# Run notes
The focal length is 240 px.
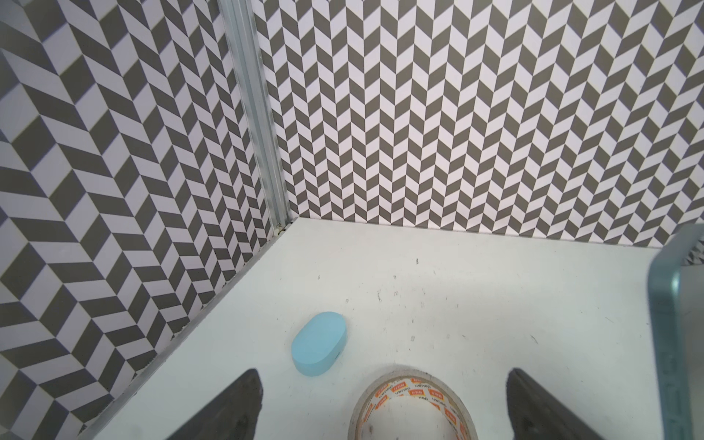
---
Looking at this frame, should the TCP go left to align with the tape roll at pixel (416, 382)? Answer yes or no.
no

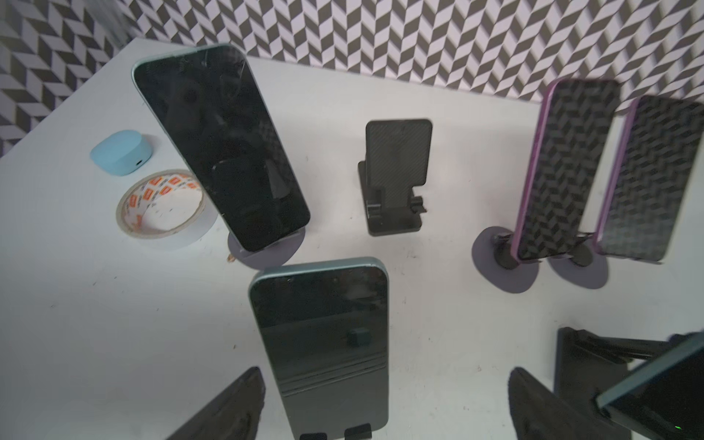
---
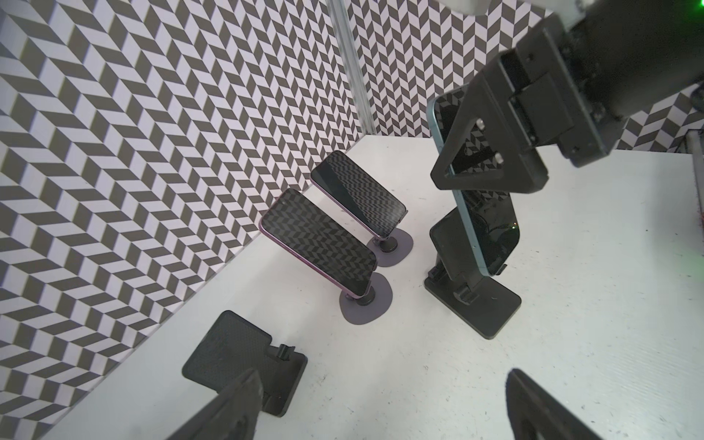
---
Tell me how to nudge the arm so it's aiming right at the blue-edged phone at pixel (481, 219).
right 3.4 in / up 0.5 in

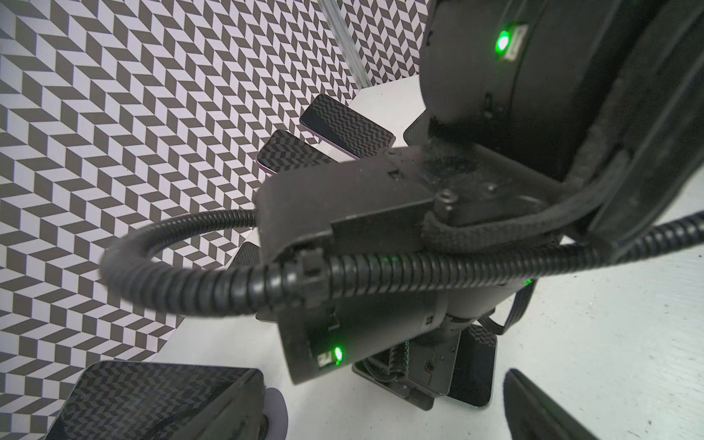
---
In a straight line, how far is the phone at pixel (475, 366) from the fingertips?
about 7.1 in

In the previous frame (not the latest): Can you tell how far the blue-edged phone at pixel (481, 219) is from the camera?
about 7.9 in

